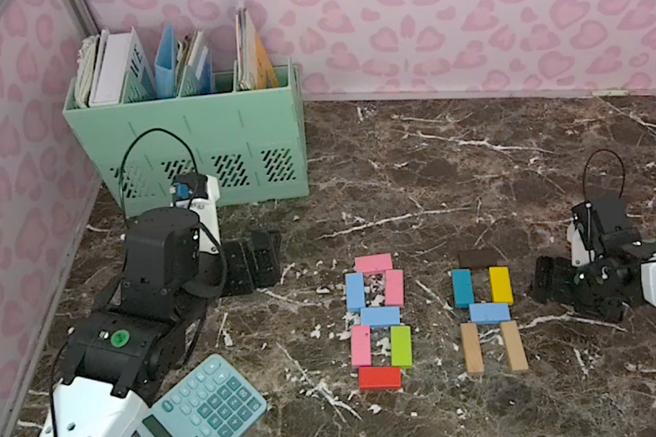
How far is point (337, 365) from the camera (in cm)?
88.5
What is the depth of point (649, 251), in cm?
66.9
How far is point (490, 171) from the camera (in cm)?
111.7
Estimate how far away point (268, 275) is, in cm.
68.2
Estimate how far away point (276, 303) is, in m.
0.950
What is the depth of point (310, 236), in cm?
103.1
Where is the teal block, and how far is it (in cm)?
(462, 278), 96.6 cm
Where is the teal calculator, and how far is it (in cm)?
(216, 390), 84.4 cm
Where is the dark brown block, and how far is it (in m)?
(469, 257), 0.995 m
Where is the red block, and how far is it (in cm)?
(375, 377), 86.9 cm
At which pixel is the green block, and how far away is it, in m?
(401, 338), 0.901 m
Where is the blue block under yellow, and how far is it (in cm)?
(486, 313), 92.4 cm
